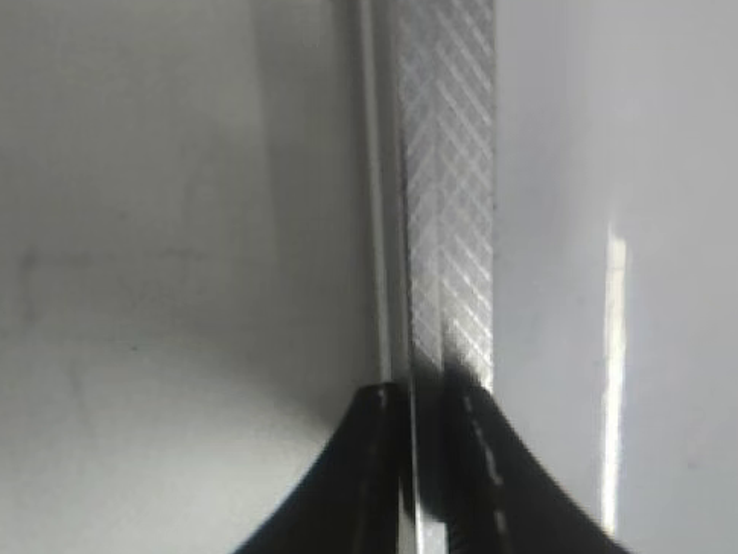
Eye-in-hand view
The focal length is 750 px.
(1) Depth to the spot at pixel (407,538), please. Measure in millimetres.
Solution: Approximately 139 millimetres.
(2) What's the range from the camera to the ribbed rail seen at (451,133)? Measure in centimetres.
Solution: I'd estimate 11.4 centimetres.
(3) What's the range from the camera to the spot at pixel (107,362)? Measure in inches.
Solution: Approximately 4.7 inches.
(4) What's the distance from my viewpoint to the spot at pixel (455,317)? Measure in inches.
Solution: Maybe 4.8 inches.
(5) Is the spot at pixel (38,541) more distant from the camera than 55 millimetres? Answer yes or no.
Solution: yes
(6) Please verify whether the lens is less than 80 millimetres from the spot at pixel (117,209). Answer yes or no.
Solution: no
